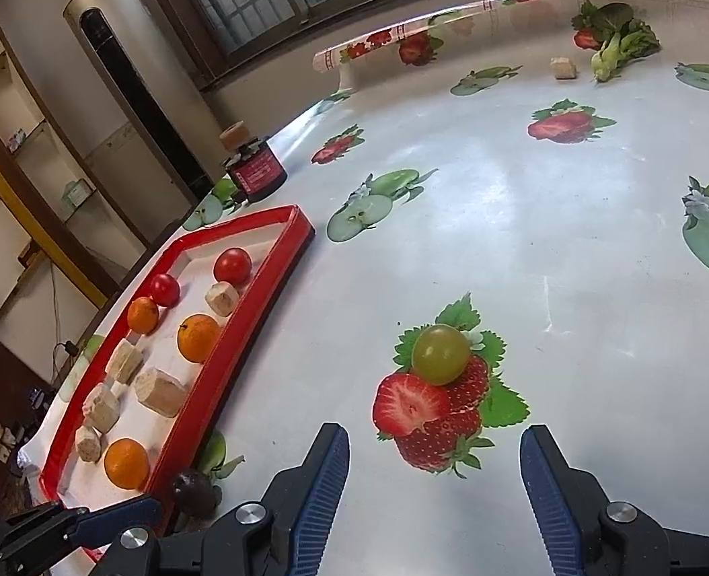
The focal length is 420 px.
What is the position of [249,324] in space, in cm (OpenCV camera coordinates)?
(-7.2, 2.3, 27.4)

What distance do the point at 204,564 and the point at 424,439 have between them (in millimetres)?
127

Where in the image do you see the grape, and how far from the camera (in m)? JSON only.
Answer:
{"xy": [438, 352], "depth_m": 0.176}

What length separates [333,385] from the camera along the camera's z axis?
0.220 meters

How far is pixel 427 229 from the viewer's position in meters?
0.275

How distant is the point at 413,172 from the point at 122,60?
1.890 metres

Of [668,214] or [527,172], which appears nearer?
[668,214]

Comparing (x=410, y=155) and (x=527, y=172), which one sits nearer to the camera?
(x=527, y=172)

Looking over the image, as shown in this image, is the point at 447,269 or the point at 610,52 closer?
the point at 447,269

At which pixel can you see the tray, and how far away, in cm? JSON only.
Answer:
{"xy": [259, 309], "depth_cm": 28.2}

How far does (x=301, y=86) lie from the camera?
1.704 meters

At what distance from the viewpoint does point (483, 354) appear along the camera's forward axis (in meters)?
0.187

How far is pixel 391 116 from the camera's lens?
47.4 centimetres

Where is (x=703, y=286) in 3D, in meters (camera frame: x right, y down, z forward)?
(0.164, -0.005, 0.146)

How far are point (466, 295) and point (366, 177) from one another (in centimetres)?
19.9

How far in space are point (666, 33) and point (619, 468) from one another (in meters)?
0.530

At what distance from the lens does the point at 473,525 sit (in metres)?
0.134

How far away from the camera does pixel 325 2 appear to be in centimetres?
144.1

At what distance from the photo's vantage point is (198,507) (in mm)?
190
